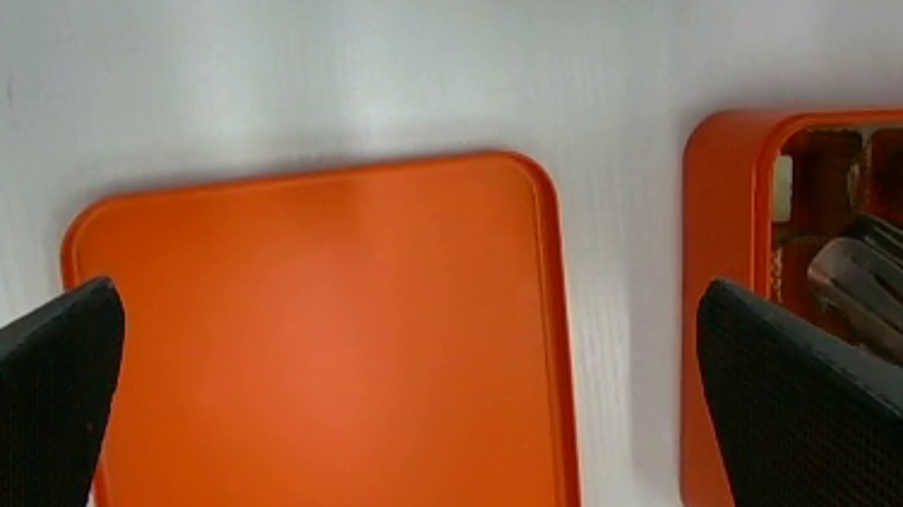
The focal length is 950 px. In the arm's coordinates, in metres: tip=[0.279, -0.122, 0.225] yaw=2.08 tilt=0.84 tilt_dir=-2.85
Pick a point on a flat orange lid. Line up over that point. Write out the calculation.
Flat orange lid: pixel (320, 400)
Going straight down, the gripper lands at: (285, 205)
Offset right in the picture ≈ 0.012 m
Offset up in the picture ≈ -0.075 m
Picture right, in the arm's axes = (cos(yaw), sin(yaw)) = (cos(2.08), sin(2.08)) = (-0.487, 0.873)
Picture up, in the arm's axes = (-sin(yaw), cos(yaw)) = (-0.873, -0.487)
Move = offset right * picture right + offset up * picture up = 0.012 * (-0.487, 0.873) + (-0.075) * (-0.873, -0.487) = (0.060, 0.047) m
Target = tip + move = (0.279, -0.122) + (0.060, 0.047) = (0.339, -0.075) m
Length of the move = sqrt(0.060^2 + 0.047^2) = 0.076 m
Lined up before the move (within 0.02 m)? 0.076 >= 0.02, so no
